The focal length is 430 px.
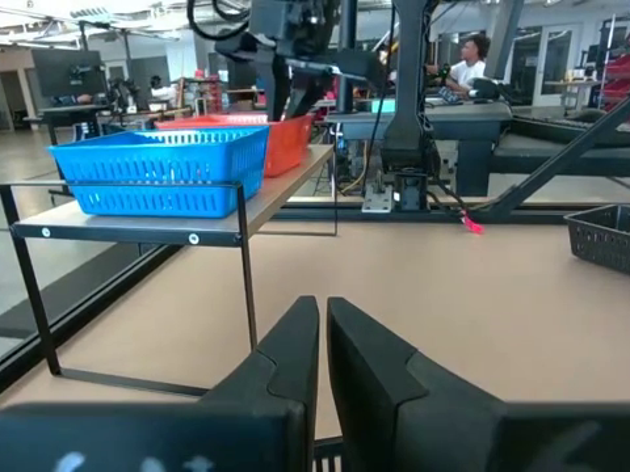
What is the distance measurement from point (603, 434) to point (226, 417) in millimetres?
31

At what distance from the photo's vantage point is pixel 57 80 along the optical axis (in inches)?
120.14

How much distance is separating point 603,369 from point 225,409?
0.457m

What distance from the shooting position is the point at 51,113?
2993mm

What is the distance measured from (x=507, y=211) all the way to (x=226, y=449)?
0.796 metres

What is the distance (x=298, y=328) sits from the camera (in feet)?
0.274

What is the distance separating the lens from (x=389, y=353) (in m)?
0.073

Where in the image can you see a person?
(466, 60)

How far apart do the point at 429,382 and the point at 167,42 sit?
3.644 metres

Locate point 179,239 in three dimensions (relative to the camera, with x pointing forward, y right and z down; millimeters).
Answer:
(309, -101, 2)

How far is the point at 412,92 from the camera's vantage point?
680 mm

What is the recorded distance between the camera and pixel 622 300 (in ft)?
1.625

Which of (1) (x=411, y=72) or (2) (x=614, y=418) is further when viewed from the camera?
(1) (x=411, y=72)

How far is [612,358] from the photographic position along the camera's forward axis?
0.403m

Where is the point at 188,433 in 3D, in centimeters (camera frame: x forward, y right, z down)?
(3.3, -1.0, 1.6)

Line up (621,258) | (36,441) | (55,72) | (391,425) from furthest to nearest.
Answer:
(55,72) → (621,258) → (391,425) → (36,441)

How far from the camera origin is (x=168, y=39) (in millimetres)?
3161

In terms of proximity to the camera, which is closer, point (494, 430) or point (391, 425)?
point (494, 430)
